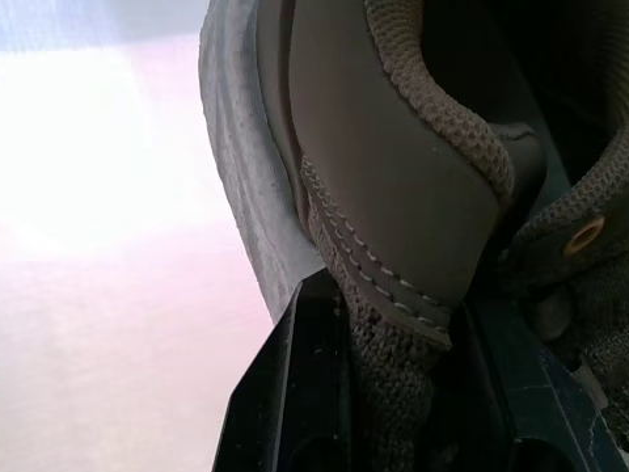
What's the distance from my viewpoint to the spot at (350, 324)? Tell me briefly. 0.070 m or so.
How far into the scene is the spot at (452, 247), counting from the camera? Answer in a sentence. Its depth is about 0.063 m.
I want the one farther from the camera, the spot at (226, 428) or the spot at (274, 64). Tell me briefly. The spot at (274, 64).
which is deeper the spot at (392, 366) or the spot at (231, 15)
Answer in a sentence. The farther one is the spot at (231, 15).
